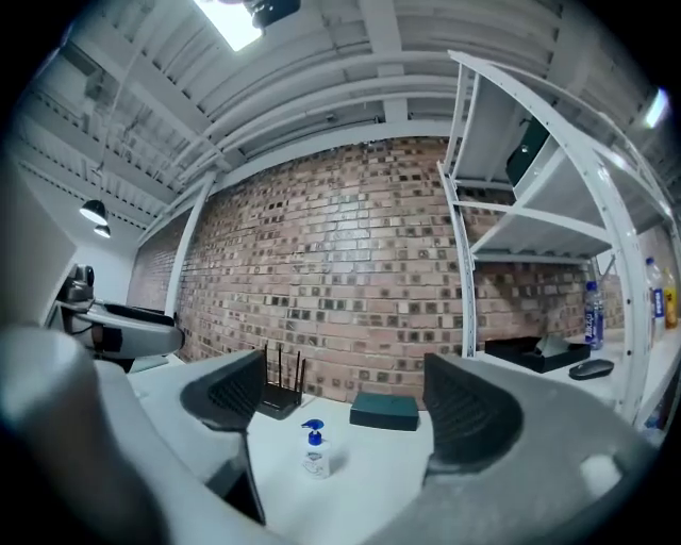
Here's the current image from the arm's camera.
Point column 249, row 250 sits 100.2 centimeters from the camera.
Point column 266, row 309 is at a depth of 84.5 centimeters.
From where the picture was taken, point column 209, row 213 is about 136.4 centimeters away.
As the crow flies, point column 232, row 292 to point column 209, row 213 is 109.1 centimeters.
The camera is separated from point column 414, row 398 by 51.5 centimeters.
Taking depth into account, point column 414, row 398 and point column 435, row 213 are 84.7 centimeters apart.
